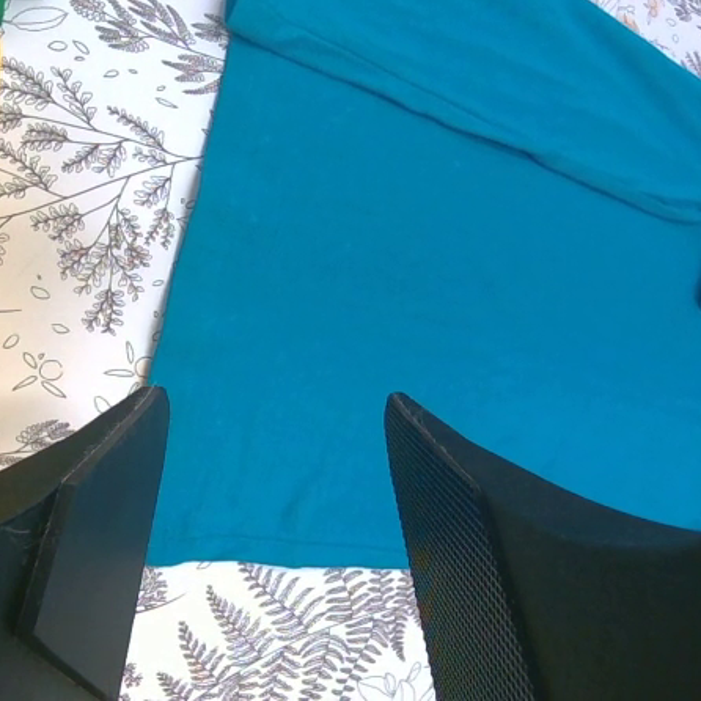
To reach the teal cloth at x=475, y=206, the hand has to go right.
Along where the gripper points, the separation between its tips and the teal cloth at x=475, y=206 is 17.9 centimetres.
